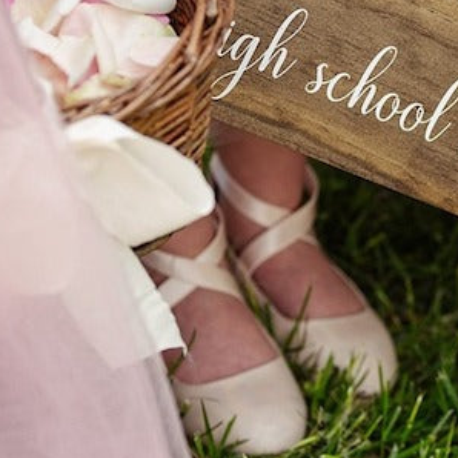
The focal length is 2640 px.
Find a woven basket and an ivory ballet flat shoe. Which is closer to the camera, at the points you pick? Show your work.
Woven basket: at (192, 16), depth ≈ 113.9 cm
Ivory ballet flat shoe: at (231, 397), depth ≈ 135.9 cm
Comparison: 113.9 < 135.9
Closer: woven basket
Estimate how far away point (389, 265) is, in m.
1.527
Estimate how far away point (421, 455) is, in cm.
135.7
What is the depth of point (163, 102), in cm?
108.8
